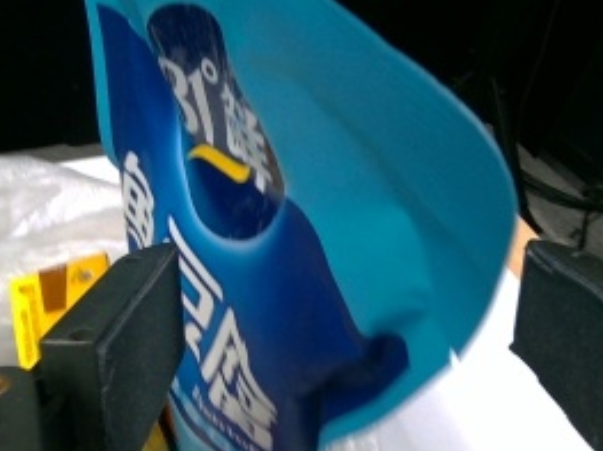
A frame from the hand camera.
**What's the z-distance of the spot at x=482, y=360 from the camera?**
~31.6 cm

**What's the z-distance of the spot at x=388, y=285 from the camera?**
~8.6 cm

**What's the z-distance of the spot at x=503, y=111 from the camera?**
~136.7 cm

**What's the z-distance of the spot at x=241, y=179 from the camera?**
~13.3 cm

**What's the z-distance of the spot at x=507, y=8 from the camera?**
~119.4 cm

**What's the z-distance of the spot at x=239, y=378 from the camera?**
~13.7 cm

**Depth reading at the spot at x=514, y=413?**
~29.3 cm

